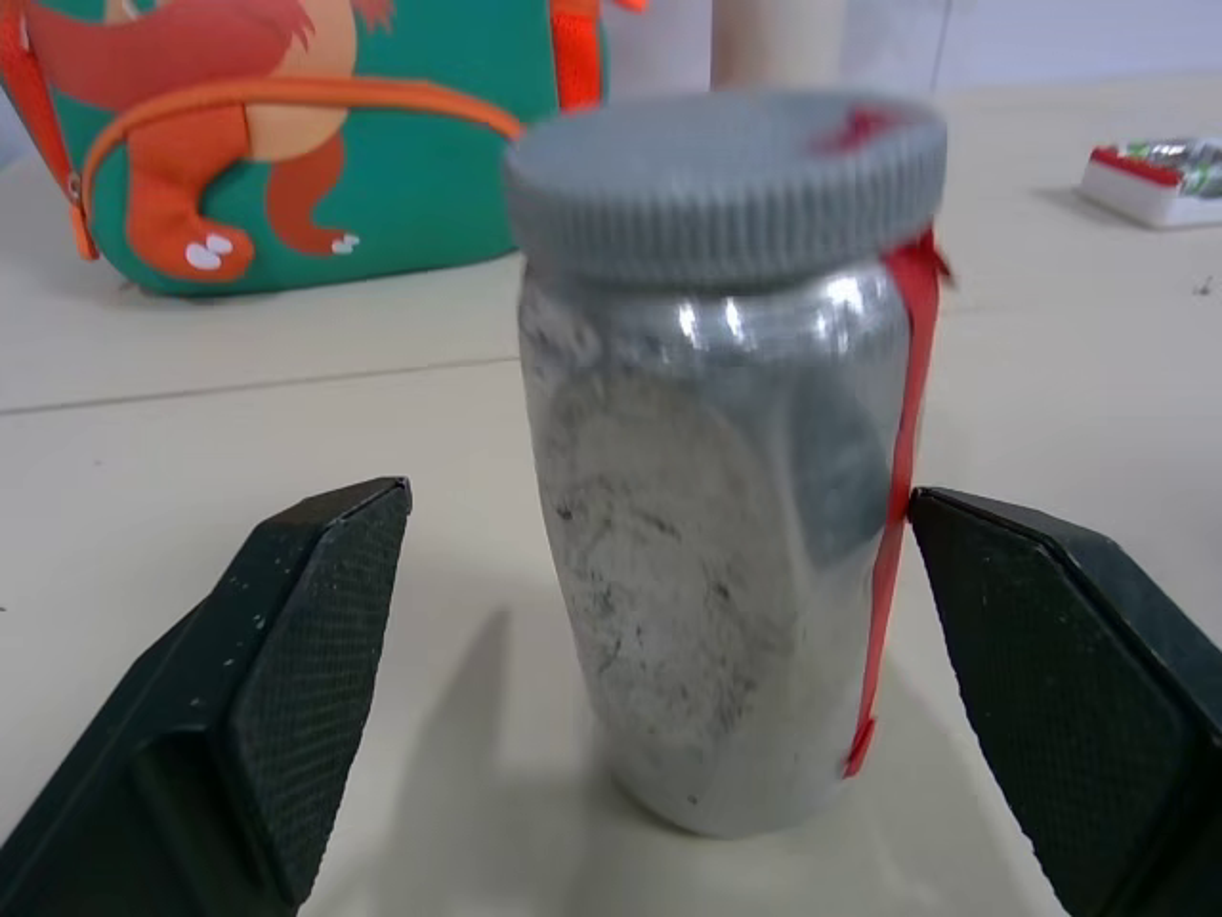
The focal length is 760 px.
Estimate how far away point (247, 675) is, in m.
0.060
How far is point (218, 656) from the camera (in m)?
0.062
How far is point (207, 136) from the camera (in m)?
0.284
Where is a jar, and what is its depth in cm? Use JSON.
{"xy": [716, 554], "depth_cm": 8.7}
